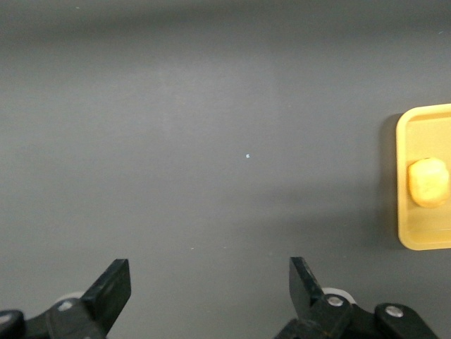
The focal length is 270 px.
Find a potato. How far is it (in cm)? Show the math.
Position in the image: (428, 182)
Endpoints: (428, 158), (428, 207)
Size in the image = 207 − 158 = 49 px
True size ≈ 8.7 cm
Distance = focal length × true size / size in the image = 270 × 8.7 / 49 = 47.9 cm
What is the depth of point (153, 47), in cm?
50.8
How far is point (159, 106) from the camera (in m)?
0.523
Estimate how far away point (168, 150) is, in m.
0.535
